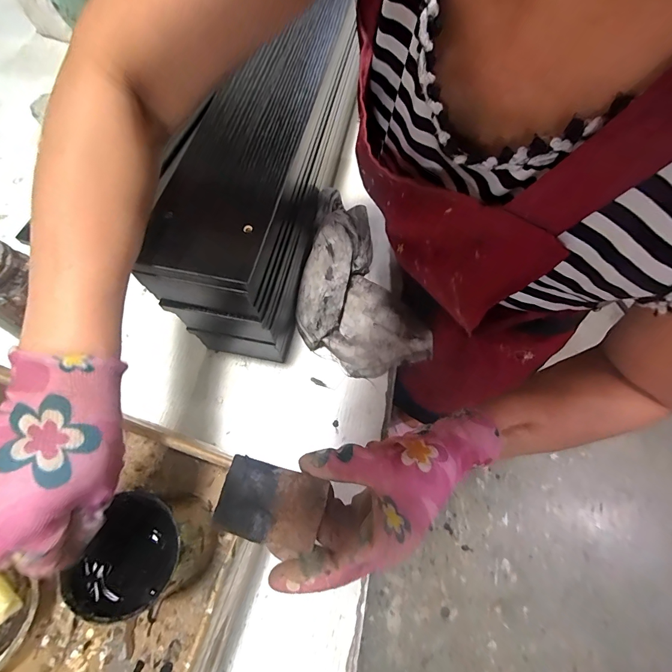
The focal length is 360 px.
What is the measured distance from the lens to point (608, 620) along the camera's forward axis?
1061 millimetres

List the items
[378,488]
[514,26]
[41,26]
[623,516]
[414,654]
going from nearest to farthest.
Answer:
[514,26] → [378,488] → [41,26] → [414,654] → [623,516]

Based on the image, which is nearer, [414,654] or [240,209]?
[240,209]

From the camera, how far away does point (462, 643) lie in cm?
100.5

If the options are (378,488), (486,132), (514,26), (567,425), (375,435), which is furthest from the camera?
(375,435)

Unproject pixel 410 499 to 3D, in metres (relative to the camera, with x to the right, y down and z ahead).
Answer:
(0.049, 0.107, 0.238)

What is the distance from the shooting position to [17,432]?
197mm

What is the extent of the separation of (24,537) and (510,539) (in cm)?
131.4

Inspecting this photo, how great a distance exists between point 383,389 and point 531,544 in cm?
106.1

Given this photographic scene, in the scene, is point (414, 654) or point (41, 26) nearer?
point (41, 26)

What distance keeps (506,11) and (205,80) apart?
0.192 m

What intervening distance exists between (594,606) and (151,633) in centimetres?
129.7

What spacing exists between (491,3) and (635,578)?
60.17 inches

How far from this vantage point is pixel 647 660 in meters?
1.010

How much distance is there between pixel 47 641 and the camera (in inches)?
12.88

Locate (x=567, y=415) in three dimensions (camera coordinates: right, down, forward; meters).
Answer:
(0.183, 0.063, 0.287)

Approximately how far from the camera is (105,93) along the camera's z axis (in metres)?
0.228

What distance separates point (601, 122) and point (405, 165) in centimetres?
13.5

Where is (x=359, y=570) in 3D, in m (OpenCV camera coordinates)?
(0.015, 0.144, 0.223)

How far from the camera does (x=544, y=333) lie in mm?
460

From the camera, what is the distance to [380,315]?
46.3 cm

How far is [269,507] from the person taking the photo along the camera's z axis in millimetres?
234

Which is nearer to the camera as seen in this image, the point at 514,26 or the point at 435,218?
the point at 514,26
